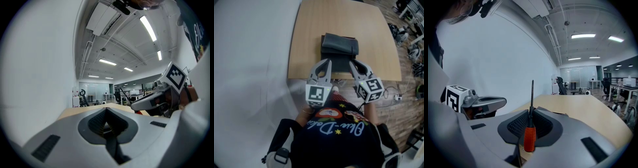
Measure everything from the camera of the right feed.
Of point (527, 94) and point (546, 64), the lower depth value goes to point (527, 94).
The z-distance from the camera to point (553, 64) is 326 centimetres.
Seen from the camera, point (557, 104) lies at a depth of 54 centimetres.
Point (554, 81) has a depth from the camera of 219 centimetres.
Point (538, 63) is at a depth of 118 centimetres.
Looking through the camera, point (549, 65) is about 218 centimetres away.
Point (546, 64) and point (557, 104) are 163 centimetres apart.
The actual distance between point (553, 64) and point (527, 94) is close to 336 centimetres.
